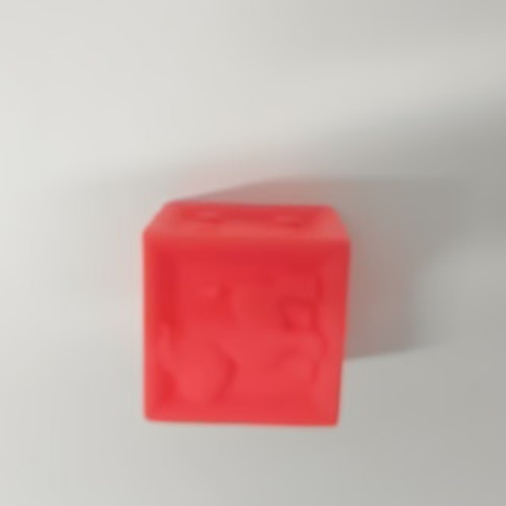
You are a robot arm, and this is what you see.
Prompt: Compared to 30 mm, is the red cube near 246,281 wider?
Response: Yes

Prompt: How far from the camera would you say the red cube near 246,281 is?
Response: ~205 mm

